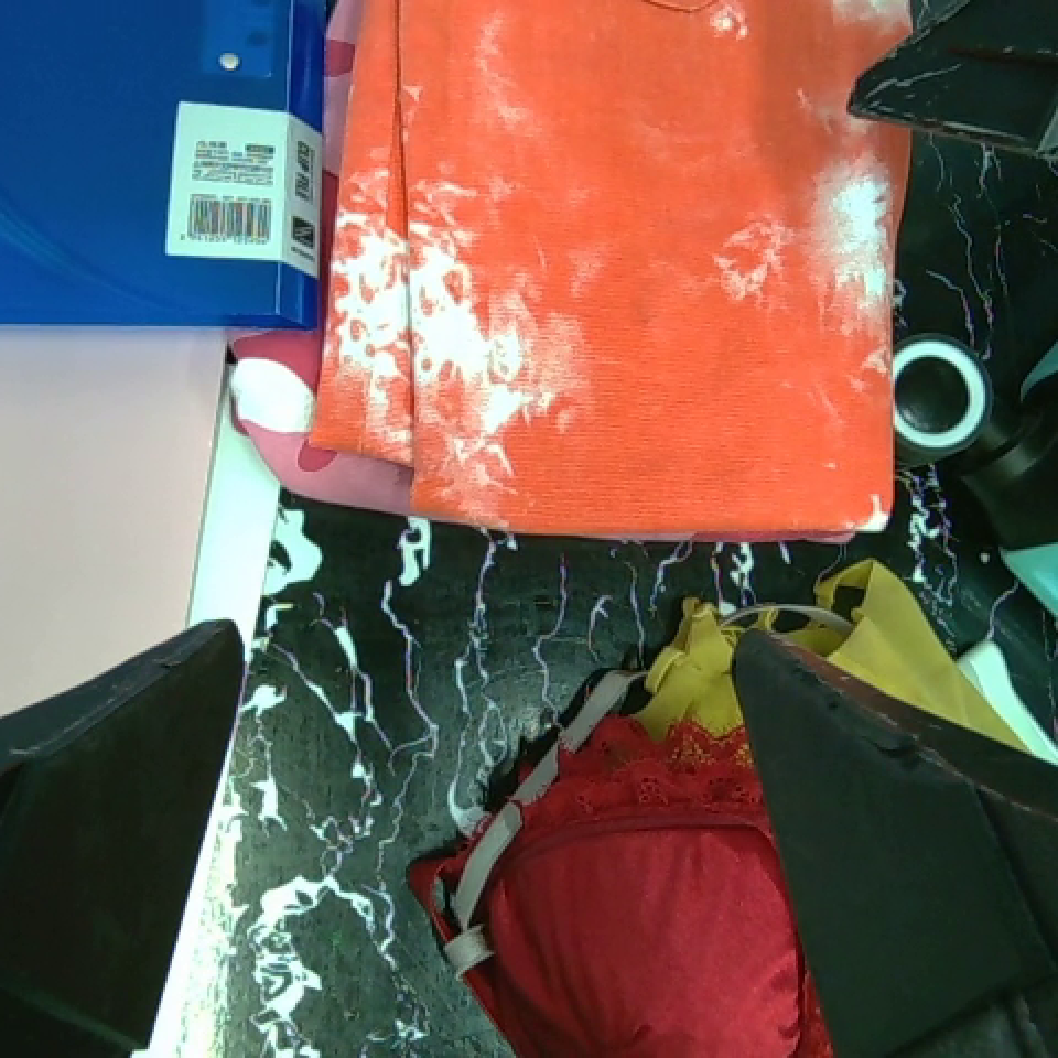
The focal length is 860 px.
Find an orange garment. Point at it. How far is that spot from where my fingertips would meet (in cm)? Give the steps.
Where the fingertips would meet: pixel (490, 648), depth: about 14.9 cm
Orange garment: pixel (631, 265), depth: about 34.1 cm
Forward = object depth - fingertip depth = 34.1 - 14.9 = 19.2 cm
Right of the fingertips: about 5.3 cm
Down from the fingertips: about -12.7 cm
Straight-line distance = sqrt(forward^2 + right^2 + down^2) = sqrt(19.2^2 + 5.3^2 + (-12.7)^2) = 23.6 cm
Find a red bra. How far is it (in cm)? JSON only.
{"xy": [675, 904], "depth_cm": 27.2}
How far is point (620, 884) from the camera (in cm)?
27.9
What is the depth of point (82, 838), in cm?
9.2
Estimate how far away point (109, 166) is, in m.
0.327
